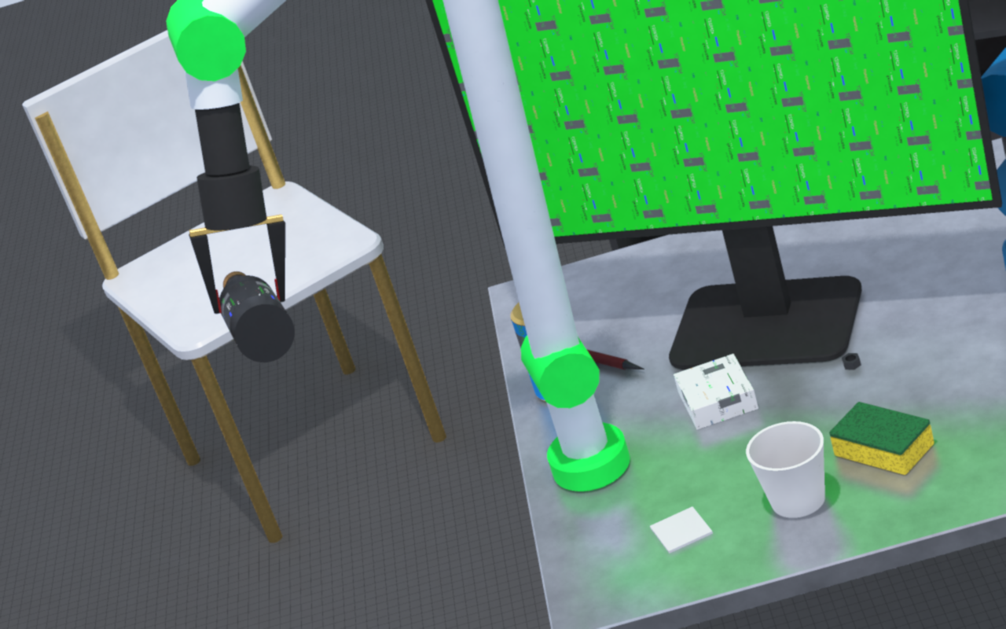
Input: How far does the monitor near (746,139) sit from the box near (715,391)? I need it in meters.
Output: 0.29 meters
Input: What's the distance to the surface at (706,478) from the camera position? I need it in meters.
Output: Maybe 2.31 meters.
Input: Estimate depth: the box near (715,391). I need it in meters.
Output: About 2.39 meters from the camera.
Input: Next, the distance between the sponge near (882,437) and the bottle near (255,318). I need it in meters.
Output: Around 0.69 meters.
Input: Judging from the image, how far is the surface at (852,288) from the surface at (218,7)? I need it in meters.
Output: Best guess: 0.89 meters.
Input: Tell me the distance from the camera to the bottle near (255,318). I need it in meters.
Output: Depth: 2.06 meters.
